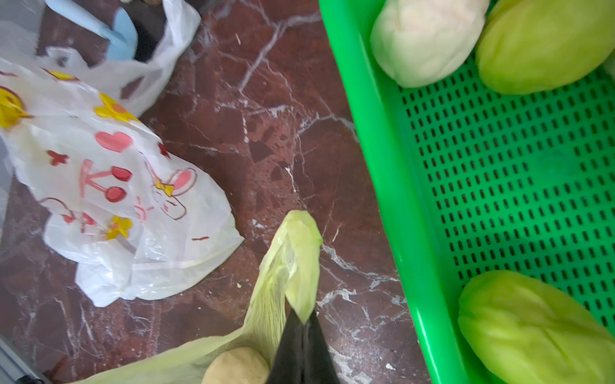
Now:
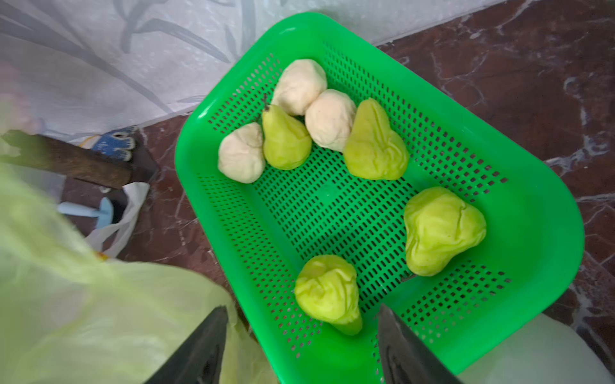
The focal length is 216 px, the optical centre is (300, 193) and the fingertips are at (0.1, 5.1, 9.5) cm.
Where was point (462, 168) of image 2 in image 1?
out of view
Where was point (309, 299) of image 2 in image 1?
[526, 363]
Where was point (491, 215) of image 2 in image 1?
out of view
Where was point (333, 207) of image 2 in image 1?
[552, 195]
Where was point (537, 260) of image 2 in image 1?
out of view
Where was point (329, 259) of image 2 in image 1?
[554, 295]
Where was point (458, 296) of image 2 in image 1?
out of view
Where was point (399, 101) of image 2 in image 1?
out of view
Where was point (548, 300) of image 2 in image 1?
out of view
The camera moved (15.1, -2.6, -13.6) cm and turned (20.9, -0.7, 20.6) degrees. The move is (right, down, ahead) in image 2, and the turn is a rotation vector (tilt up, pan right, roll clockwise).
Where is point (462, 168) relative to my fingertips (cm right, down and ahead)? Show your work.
Match in image 1: out of view, so can't triangulate
Depth by eye ≈ 21.7 cm
Right of the camera ≈ 16.3 cm
Down from the camera ≈ -2.3 cm
Offset = (right, down, depth) − fingertips = (16.3, -2.3, 21.7) − (0.1, 5.1, 9.5) = (16.2, -7.4, 12.2) cm
Between the fingers? no
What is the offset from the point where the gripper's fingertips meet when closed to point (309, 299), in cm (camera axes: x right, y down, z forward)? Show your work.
Match in image 1: (526, 363)
Lens distortion: small
Corrected for the turn = (526, 363) rotated by (-20.9, 0.7, -20.6) degrees = (701, 396)
Parallax in x = 701 − 309 = 392 px
Pixels from centre = 701 − 300 = 401 px
Depth = (focal length × move right − pixels from centre × move ahead) / parallax = (216 × 15.1 − 401 × (-13.6)) / 392 = (3261.6 − (-5453.6)) / 392 = 8715.2 / 392 = 22.2 cm
Right of the camera ≈ 0.9 cm
Down from the camera ≈ 10.1 cm
Offset = (right, down, depth) − fingertips = (0.9, 10.1, 22.2) − (0.1, 5.1, 9.5) = (0.8, 5.0, 12.7) cm
Between the fingers? no
